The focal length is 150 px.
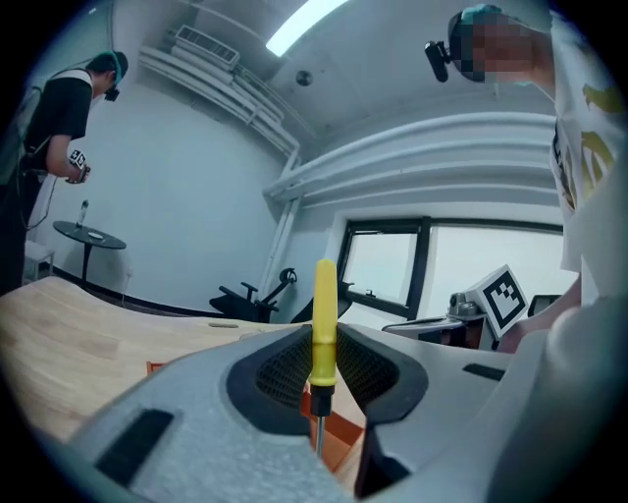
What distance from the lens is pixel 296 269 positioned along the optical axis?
1843 mm

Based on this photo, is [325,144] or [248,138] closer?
[248,138]

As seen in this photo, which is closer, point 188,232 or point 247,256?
point 188,232

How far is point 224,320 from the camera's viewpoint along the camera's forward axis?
0.516m

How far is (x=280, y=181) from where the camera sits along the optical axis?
175.3cm

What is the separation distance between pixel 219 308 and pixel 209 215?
45.50 inches

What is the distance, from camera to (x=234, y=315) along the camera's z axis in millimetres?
1264

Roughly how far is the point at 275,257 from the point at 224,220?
857 mm

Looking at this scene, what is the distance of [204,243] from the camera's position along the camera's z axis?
1.603 meters

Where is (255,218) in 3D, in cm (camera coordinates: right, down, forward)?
(-92.1, -49.7, 207.3)

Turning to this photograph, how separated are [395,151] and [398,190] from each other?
37.1cm

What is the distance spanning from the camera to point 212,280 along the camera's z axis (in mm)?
1697

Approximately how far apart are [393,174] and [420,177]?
0.238 metres

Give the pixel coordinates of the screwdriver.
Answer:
[325,313]

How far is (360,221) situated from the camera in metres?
1.758

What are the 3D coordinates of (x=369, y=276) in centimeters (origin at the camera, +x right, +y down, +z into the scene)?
(55.7, 26.5, 154.0)

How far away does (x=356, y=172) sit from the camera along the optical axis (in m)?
1.254

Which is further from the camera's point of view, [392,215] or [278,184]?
[278,184]
